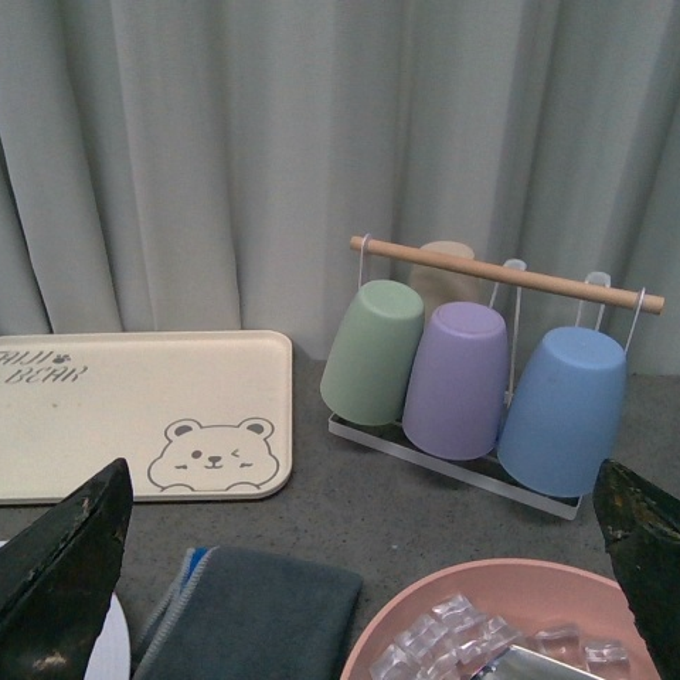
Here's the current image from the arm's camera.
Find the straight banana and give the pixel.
I'd need a view that shows the straight banana, and this one doesn't.

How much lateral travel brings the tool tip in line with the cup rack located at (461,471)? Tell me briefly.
Maybe 4.9 inches right.

